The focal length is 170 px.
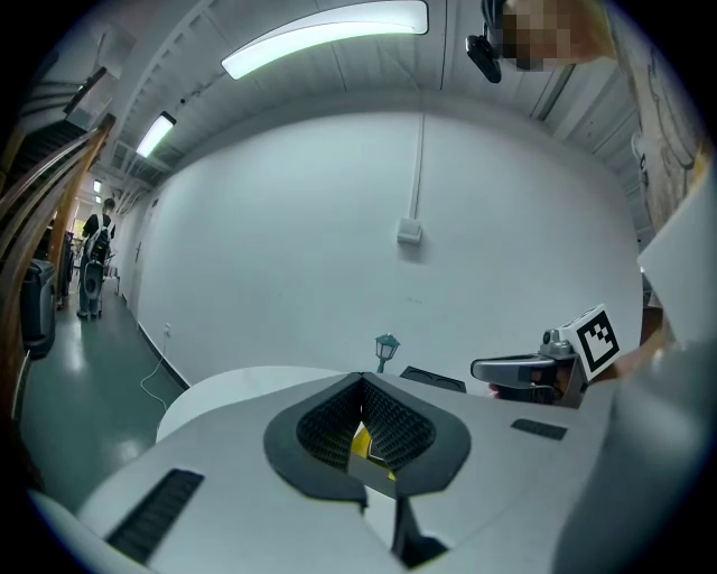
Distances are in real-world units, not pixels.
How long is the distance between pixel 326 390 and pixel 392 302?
0.57m

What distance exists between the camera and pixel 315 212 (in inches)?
29.78

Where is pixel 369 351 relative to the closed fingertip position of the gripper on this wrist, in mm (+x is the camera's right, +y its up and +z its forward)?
(37, -198, 530)

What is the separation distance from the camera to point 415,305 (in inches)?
24.51

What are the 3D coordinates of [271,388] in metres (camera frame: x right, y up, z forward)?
(-0.233, -0.274, 0.389)

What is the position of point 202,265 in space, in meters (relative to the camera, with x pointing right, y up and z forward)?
(-1.079, 0.156, 0.922)

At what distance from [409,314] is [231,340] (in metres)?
0.94

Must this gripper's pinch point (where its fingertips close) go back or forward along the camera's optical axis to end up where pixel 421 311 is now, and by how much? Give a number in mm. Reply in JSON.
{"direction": "forward", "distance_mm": 505}

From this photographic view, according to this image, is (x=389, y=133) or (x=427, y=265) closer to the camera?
(x=427, y=265)

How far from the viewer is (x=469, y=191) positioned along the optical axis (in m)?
0.61

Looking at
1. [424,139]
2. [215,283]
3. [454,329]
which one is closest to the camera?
[454,329]

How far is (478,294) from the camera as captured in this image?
0.57 meters

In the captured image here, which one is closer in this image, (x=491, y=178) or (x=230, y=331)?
(x=491, y=178)

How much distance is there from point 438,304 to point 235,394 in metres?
0.69

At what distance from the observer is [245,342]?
0.77 meters

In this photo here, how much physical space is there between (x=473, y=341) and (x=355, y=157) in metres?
1.01

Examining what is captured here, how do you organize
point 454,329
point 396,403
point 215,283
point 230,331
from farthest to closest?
point 215,283 → point 230,331 → point 454,329 → point 396,403

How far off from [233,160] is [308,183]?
932mm

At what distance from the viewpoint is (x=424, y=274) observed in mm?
627

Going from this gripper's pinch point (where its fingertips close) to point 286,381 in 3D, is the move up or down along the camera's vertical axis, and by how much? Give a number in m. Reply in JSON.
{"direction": "down", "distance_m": 0.229}

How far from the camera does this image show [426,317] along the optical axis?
609 mm

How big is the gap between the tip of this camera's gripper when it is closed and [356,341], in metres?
0.57

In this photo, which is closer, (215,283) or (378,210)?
(378,210)

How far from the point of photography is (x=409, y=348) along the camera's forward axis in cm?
61.0

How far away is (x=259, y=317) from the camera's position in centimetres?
76.4

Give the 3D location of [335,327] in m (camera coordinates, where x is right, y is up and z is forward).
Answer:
(-0.091, -0.165, 0.677)

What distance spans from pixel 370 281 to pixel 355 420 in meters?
0.59
